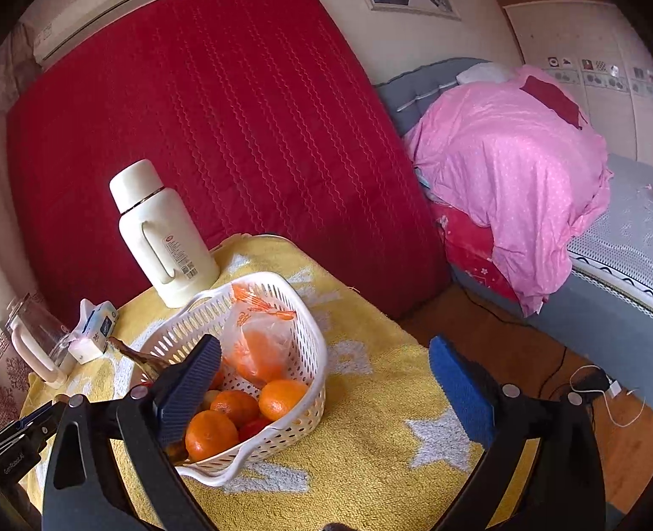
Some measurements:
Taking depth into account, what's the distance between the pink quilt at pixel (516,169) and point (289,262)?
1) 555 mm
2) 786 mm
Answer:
2
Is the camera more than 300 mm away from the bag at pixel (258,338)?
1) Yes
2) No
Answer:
2
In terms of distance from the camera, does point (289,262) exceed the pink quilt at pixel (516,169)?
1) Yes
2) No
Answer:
2
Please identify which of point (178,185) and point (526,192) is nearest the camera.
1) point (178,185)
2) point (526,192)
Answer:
2
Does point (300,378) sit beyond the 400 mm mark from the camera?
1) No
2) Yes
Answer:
1
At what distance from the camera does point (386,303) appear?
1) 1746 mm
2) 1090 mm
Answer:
2
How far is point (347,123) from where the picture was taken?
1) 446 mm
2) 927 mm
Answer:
2
